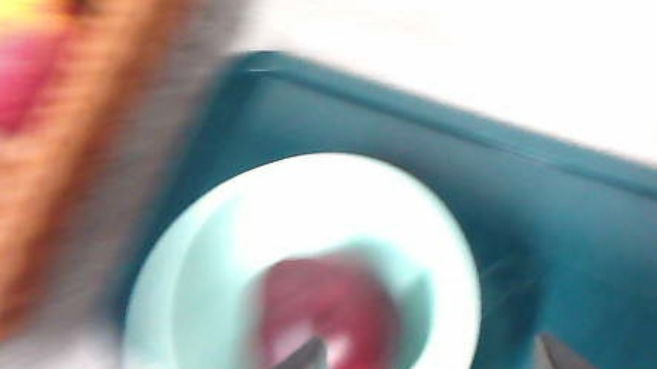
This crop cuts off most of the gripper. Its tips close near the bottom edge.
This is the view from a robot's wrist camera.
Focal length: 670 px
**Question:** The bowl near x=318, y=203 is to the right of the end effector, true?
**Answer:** no

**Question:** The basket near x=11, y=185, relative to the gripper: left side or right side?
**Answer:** left

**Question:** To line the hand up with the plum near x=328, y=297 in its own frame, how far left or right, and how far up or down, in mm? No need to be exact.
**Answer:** 35 to the left; 44 down

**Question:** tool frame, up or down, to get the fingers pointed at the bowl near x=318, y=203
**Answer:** down

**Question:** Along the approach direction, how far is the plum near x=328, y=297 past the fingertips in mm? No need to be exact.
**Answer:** 100

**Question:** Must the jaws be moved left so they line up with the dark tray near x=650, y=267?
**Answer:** no

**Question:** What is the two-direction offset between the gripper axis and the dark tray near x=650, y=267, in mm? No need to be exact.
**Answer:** 89 to the right; 51 down

